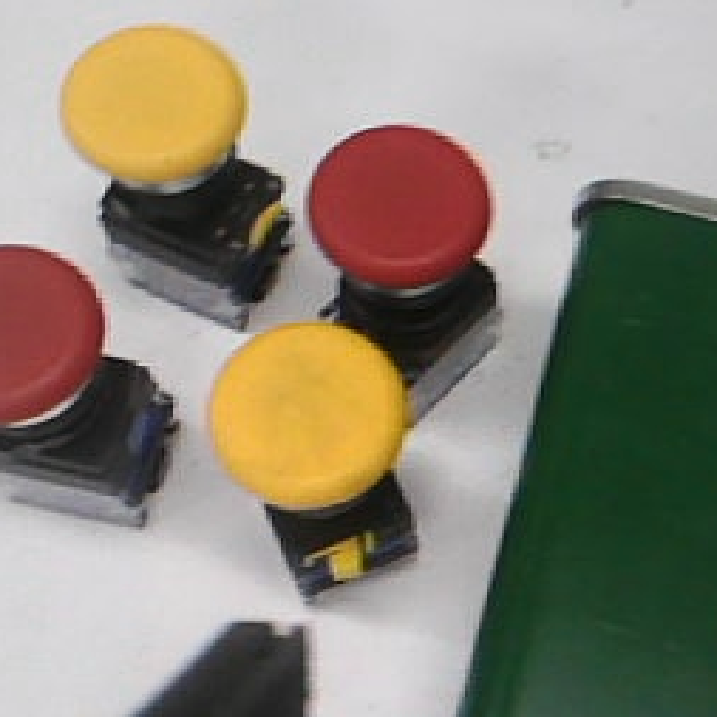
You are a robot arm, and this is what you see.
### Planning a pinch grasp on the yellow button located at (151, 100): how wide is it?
approx. 0.038 metres

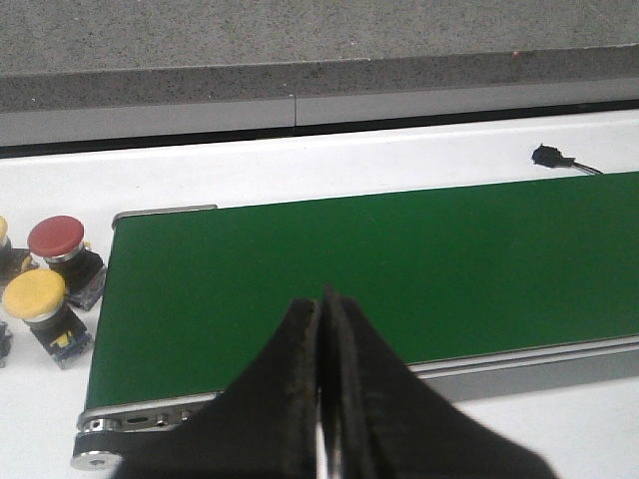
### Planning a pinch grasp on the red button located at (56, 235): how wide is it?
approx. 0.037 metres

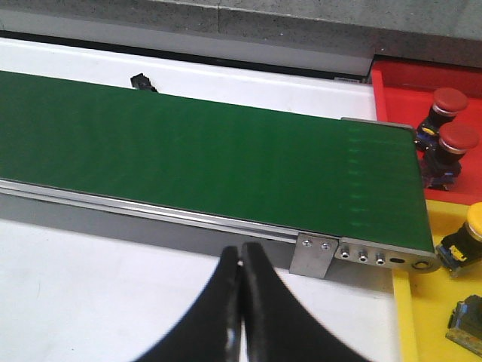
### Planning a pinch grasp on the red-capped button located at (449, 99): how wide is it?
approx. 0.036 metres

